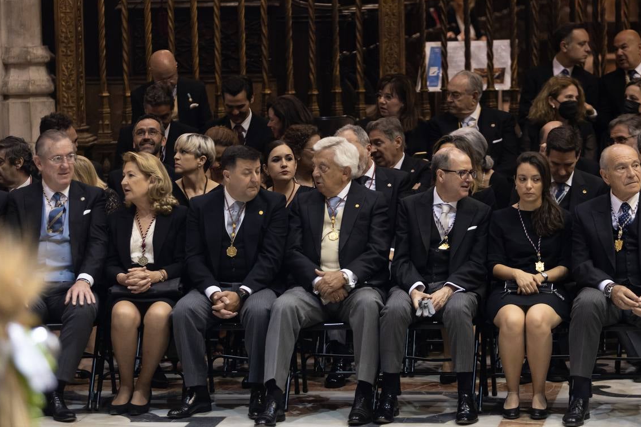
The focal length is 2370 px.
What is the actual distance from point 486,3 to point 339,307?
521 centimetres

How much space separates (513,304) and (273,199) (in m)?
1.56

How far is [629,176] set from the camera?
434 inches

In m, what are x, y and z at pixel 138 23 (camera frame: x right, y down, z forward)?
(-1.32, -1.38, 17.23)

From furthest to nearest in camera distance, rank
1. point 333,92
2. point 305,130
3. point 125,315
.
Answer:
point 333,92, point 305,130, point 125,315

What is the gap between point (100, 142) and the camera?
16.7 metres

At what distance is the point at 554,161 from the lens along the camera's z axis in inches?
477

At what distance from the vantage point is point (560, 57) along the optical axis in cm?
1534

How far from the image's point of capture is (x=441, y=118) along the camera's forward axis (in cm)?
1469

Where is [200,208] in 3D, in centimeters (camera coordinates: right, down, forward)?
(-60, -2, 1185)

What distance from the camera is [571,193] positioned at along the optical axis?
1207 centimetres

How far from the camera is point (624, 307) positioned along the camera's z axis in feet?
34.6

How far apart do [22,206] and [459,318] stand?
253 centimetres

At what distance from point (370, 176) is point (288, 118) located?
1.30m

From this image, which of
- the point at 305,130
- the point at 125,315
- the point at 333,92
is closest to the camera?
the point at 125,315

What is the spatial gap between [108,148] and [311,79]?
5.07ft

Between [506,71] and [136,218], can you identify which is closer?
[136,218]

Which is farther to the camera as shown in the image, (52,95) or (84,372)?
(52,95)

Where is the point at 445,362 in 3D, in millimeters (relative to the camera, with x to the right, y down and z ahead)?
(665, 794, 12588)

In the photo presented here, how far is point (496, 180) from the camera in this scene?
13.0 meters

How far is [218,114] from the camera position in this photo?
1674 cm

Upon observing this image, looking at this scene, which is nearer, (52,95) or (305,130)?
(305,130)

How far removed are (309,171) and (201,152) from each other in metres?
0.97
